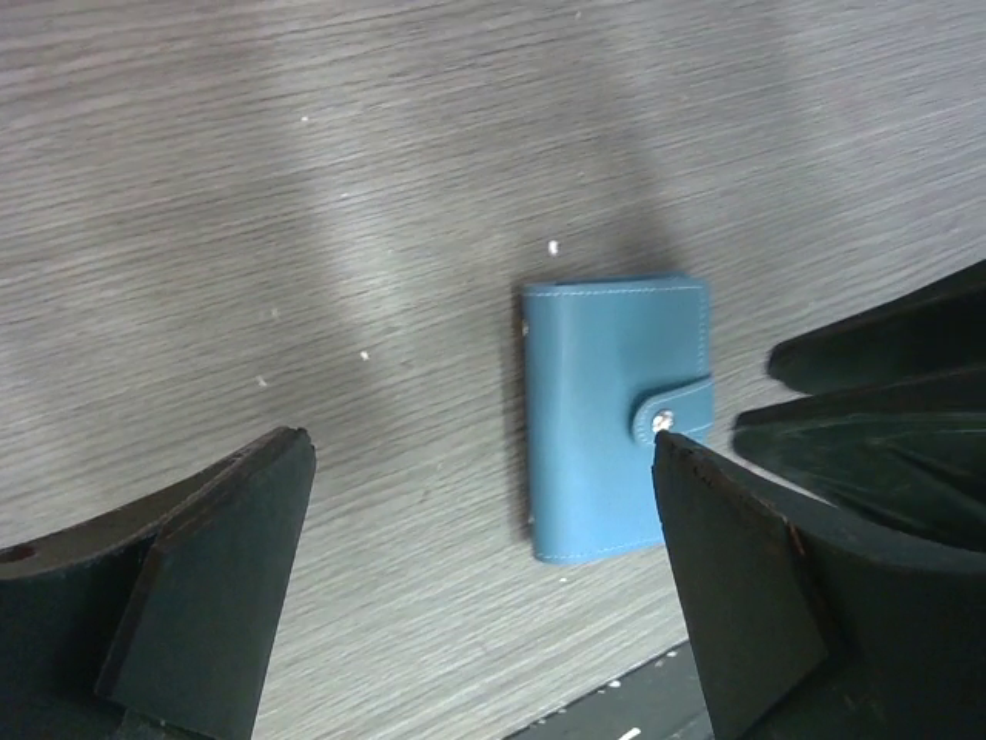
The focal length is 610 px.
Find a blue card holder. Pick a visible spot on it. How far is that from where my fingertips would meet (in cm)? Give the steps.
Where the fingertips would meet: pixel (480, 447), depth ≈ 14.9 cm
Blue card holder: pixel (613, 347), depth ≈ 22.0 cm
Ahead = object depth − fingertip depth = 22.0 − 14.9 = 7.1 cm
Right of the fingertips ≈ 4.7 cm
Down from the fingertips ≈ -2.8 cm
Total distance = √(ahead² + right² + down²) = √(7.1² + 4.7² + (-2.8)²) = 9.0 cm
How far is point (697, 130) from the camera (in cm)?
24.4
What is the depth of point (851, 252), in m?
0.282
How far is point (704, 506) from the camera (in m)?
0.114
